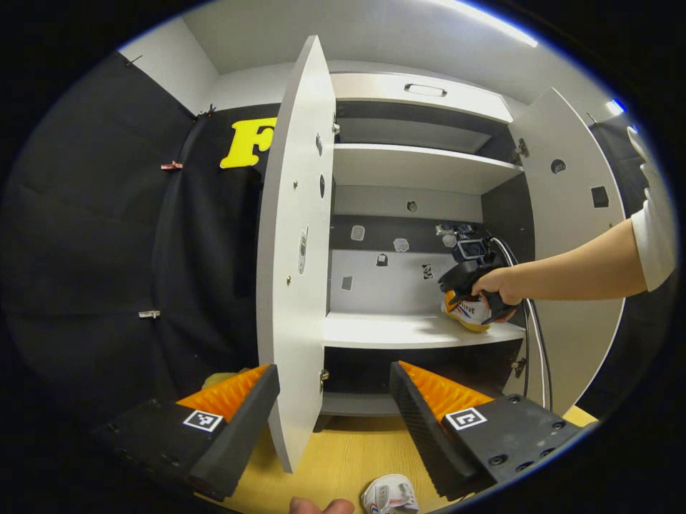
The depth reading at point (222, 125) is 32.3 inches.
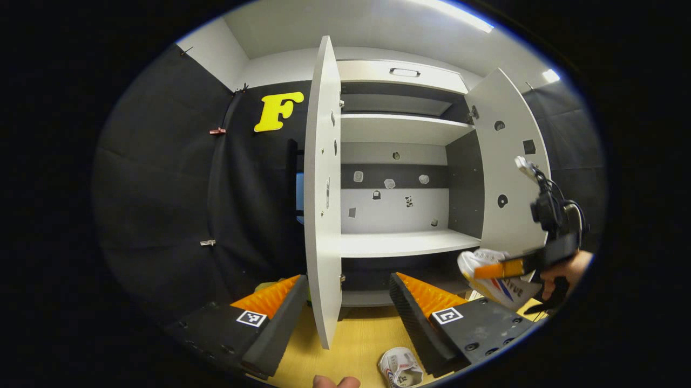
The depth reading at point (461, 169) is 22.5 inches.
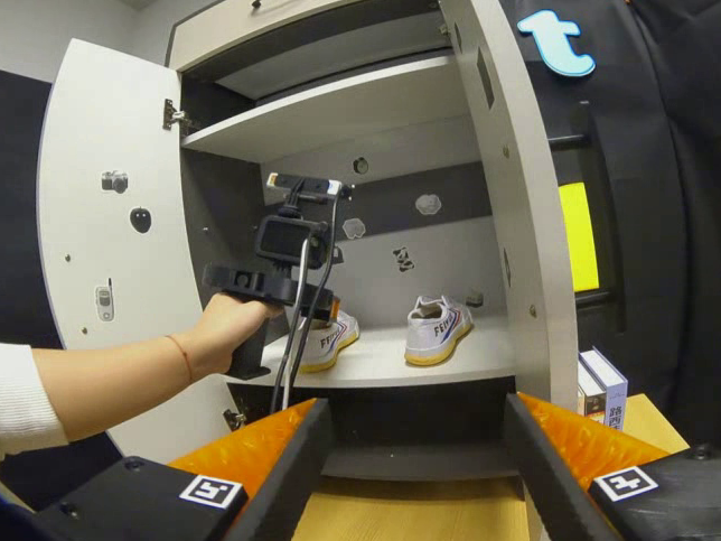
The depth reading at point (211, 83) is 23.6 inches.
